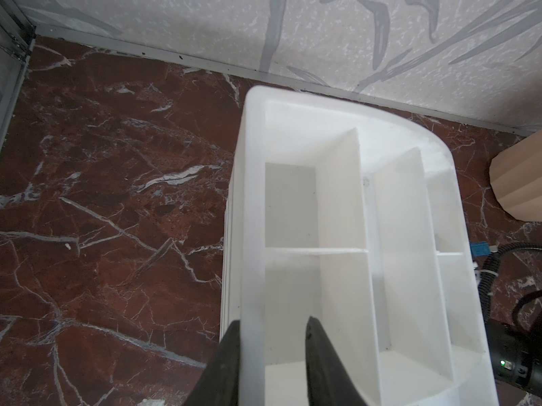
At what distance from the camera does the point at column 127, row 293 appear? Round it. Answer: Around 30 cm
Tell me if the point at column 89, row 280 is nearer to the camera than 22 cm. Answer: No
the point at column 442, row 162 further from lens than the point at column 517, row 182 Answer: No
distance from camera to the point at column 415, row 162? Round it. Answer: Around 15 cm
what is distance of the point at column 391, row 13 to the camera
Round it. Answer: Around 34 cm
Guess how far the point at column 40, row 123 is from the lens. Round it. Answer: Around 32 cm
Estimate the distance that separates the point at column 517, row 182 and the point at column 391, row 13. Round it. Answer: Around 40 cm
